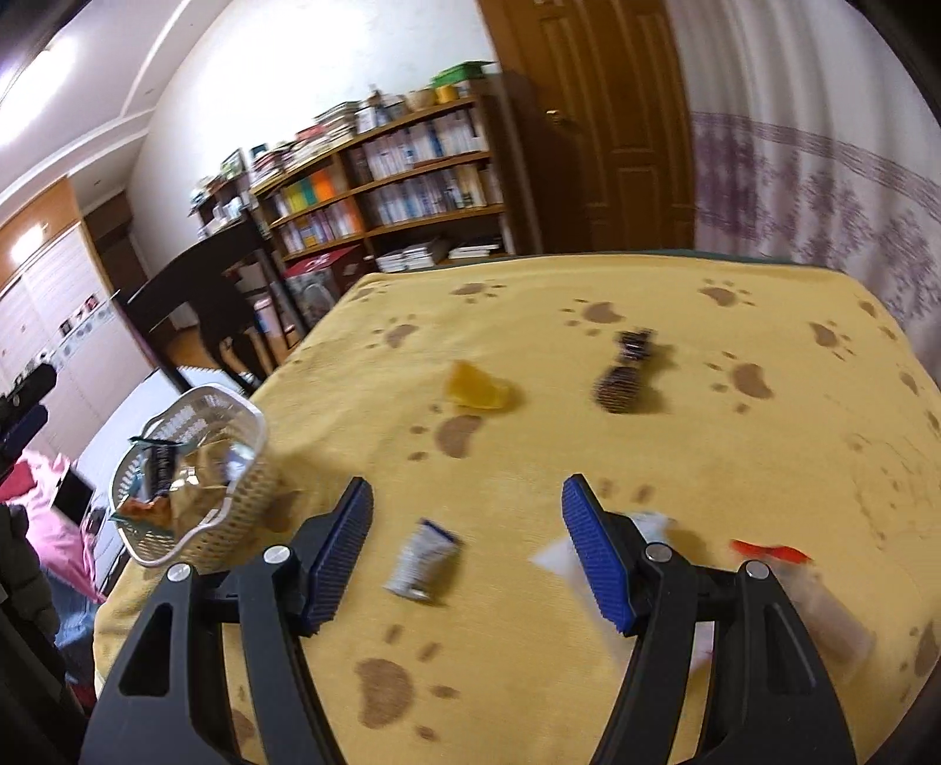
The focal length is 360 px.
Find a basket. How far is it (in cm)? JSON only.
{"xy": [251, 473], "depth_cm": 21.7}
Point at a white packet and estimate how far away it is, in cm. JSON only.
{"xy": [559, 556], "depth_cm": 15.5}
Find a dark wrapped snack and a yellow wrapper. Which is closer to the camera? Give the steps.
Dark wrapped snack: pixel (626, 370), depth ≈ 25.0 cm
Yellow wrapper: pixel (480, 391), depth ≈ 28.1 cm
Compare the depths: 25.0 < 28.1
Answer: dark wrapped snack
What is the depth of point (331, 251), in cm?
191.3
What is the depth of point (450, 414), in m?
0.296
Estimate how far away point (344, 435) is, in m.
0.304
